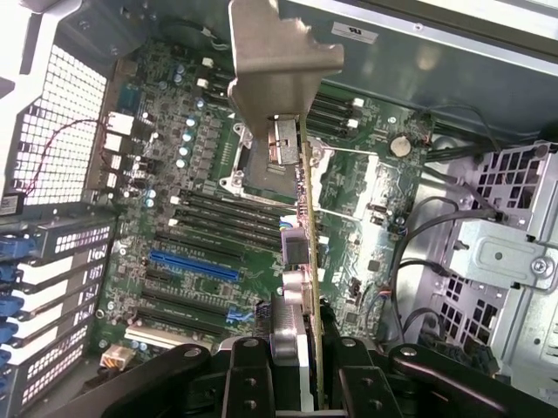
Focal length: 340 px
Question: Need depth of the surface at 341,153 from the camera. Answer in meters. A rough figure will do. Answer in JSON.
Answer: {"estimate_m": 0.34}

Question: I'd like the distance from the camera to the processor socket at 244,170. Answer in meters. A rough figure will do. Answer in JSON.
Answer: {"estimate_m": 0.34}

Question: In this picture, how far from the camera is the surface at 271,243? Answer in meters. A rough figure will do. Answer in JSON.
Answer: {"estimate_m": 0.34}

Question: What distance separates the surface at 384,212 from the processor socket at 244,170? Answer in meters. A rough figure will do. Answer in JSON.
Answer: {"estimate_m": 0.14}

